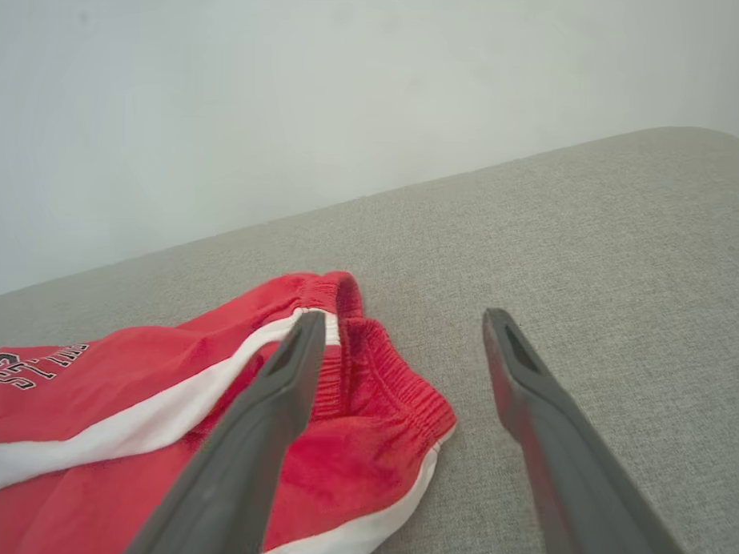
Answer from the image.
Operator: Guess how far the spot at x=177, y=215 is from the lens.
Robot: approx. 0.644 m
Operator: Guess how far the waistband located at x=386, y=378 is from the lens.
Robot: approx. 0.179 m
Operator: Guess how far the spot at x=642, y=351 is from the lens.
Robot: approx. 0.175 m
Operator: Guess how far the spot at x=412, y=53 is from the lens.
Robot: approx. 0.503 m
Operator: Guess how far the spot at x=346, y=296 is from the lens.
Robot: approx. 0.243 m
